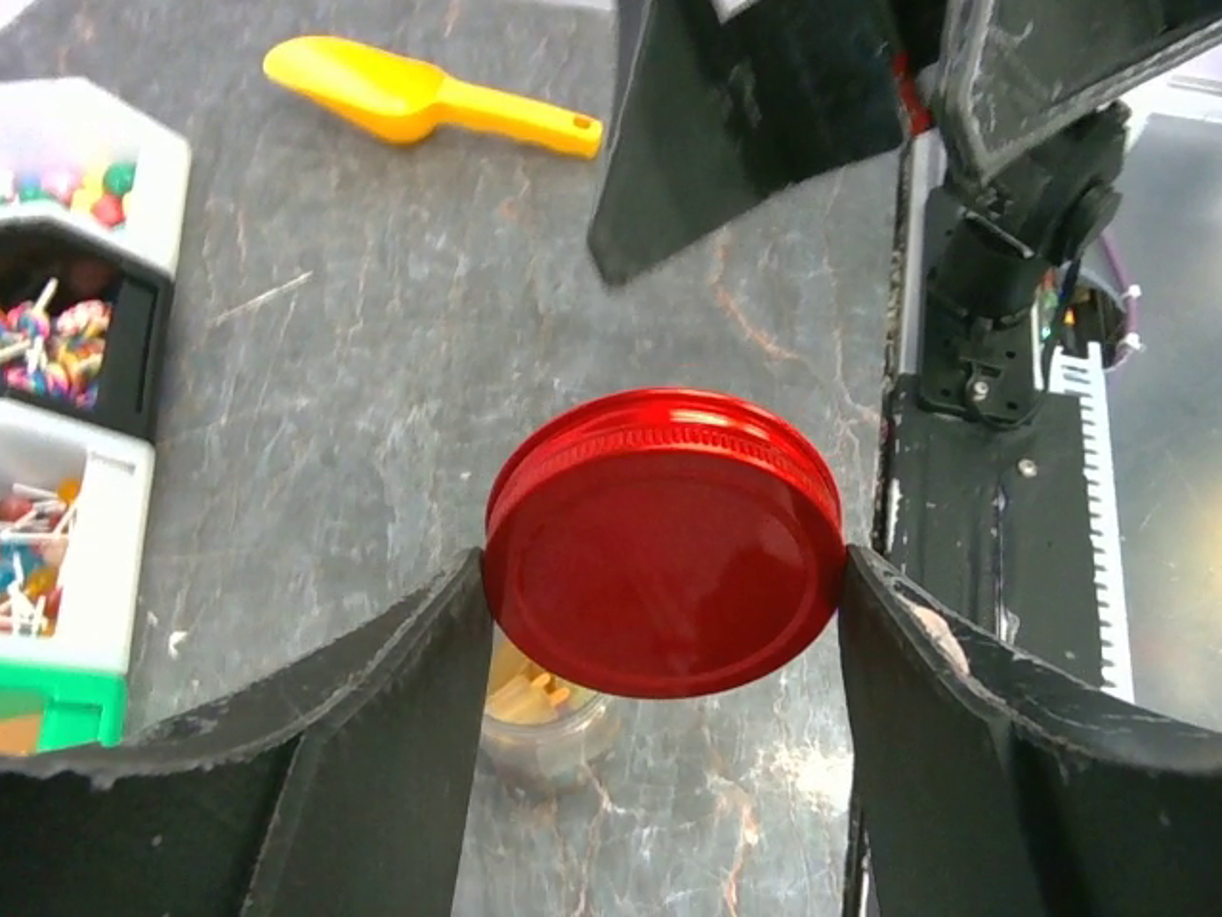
Of the two, the yellow scoop and the lid at (665, 505), the one nearest the camera is the lid.
The lid at (665, 505) is roughly 2.2 inches across.
Measured point to point, the yellow scoop at (379, 86) and the lid at (665, 505) are 21.3 inches apart.
